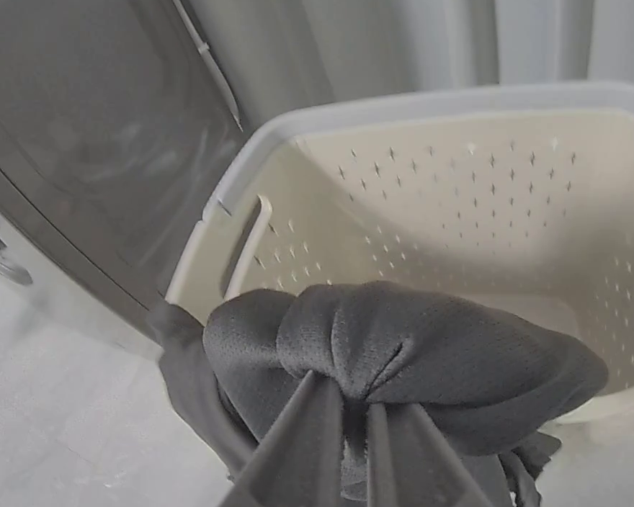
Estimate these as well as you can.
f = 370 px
Operator: So how far away from us is the surface at 607,405 in this picture?
Robot: Around 16.3 centimeters.
Operator: The surface at 514,131 is it farther from camera than the surface at 137,375?
Robot: No.
Operator: how far away is the surface at 624,96 from the camera in this shot
Robot: Around 23.4 centimeters.
Operator: Please compute the straight-line distance between the surface at 202,29 and the surface at 607,405.
Robot: Around 73.8 centimeters.
Operator: Can you tell me whether the surface at 250,150 or the surface at 202,29 is closer to the camera?
Robot: The surface at 250,150.
Operator: dist the surface at 624,96 to the surface at 514,131?
Robot: Around 10.4 centimeters.
Operator: How far off is the surface at 344,266 from whoever took this picture?
Robot: Around 51.3 centimeters.
Operator: how far apart the surface at 344,266 and the surface at 137,375
Robot: Around 47.1 centimeters.
